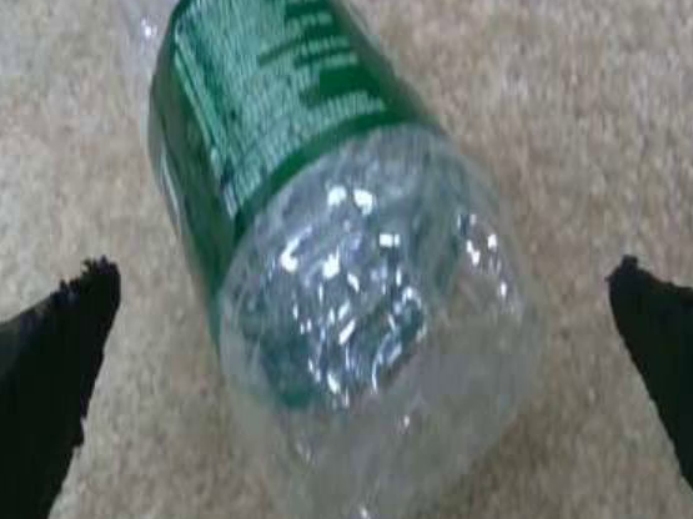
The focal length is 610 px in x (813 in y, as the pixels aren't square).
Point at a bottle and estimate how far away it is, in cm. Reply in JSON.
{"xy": [355, 257], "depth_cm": 10.3}
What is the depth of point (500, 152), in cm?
17.1
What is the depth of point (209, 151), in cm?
11.6
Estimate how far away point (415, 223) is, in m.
0.105
